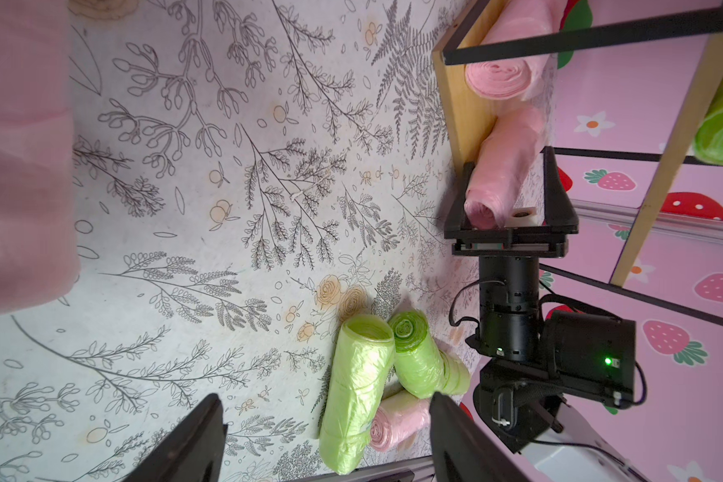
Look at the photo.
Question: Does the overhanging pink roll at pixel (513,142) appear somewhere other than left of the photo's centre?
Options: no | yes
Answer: yes

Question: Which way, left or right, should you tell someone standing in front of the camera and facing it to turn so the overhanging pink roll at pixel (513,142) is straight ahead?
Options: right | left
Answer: left

